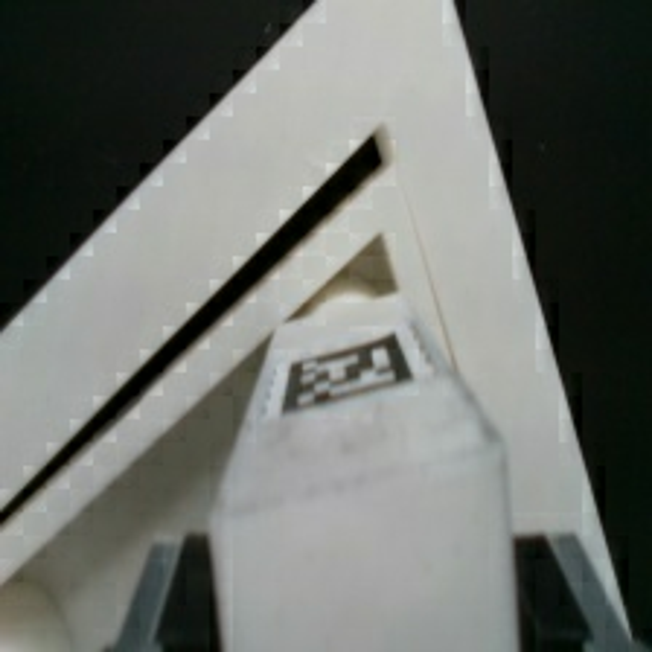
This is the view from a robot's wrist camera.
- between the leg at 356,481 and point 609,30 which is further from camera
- Point 609,30.
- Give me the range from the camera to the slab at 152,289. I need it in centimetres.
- Around 10.9 centimetres.
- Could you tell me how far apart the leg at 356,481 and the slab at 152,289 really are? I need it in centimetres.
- Around 7.6 centimetres.
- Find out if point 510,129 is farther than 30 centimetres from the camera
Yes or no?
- No.
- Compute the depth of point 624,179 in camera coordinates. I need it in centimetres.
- Around 13.3 centimetres.
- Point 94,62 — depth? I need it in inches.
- Around 5.2 inches.
